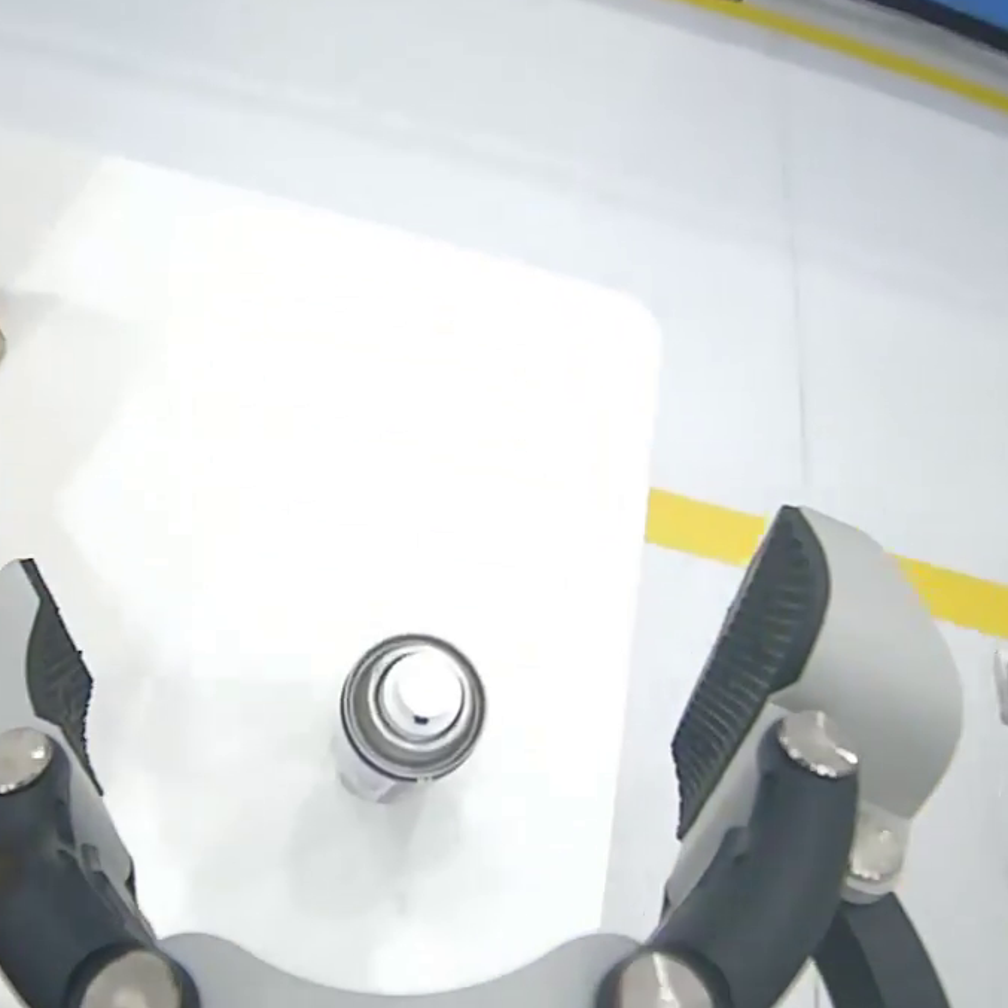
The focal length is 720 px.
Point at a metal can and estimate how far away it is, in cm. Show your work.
Position in the image: (411, 718)
Edge pixels: (377, 644), (430, 780)
Apparent size = √((430 − 377)² + (780 − 644)²) = 146 px
Actual size ≈ 4.7 cm
Distance = focal length × actual size / apparent size = 720 × 4.7 / 146 = 23.2 cm
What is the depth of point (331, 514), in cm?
34.1
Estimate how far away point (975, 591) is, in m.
1.104
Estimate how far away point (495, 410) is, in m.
0.379
